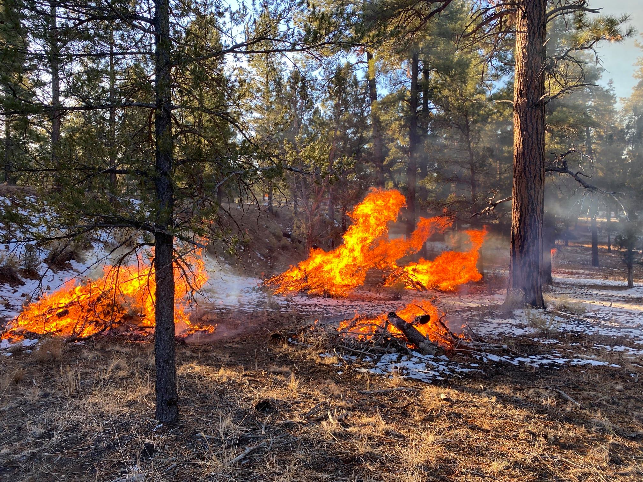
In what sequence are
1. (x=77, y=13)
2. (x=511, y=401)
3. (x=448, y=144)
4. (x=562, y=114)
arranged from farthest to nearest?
(x=448, y=144) > (x=562, y=114) > (x=511, y=401) > (x=77, y=13)

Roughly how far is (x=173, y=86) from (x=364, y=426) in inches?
150

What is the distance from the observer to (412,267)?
13984mm

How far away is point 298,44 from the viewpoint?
12.4 ft

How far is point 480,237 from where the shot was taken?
1402cm

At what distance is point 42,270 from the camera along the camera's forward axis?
11.0 m

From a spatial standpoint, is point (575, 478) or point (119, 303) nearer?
point (575, 478)

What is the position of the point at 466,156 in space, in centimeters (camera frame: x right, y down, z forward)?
(821, -478, 2062)

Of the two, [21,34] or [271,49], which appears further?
[271,49]

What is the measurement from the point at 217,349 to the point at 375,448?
4.18 metres

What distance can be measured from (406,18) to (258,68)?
677 centimetres

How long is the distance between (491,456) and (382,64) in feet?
41.9

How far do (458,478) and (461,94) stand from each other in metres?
16.8

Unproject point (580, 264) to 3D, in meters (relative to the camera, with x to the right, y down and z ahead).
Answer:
(21.44, 1.94, 30.09)

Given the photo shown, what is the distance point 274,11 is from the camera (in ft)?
12.7

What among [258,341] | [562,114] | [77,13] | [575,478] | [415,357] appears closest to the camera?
[575,478]

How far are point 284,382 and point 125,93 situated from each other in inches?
153

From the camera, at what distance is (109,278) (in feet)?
27.8

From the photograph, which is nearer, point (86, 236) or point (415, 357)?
point (86, 236)

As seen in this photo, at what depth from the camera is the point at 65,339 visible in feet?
22.1

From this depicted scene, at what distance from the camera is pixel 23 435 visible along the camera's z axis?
3350mm

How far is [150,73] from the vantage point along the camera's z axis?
3.83 m

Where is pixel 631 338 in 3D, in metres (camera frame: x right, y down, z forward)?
(6.29, 1.97, 7.41)
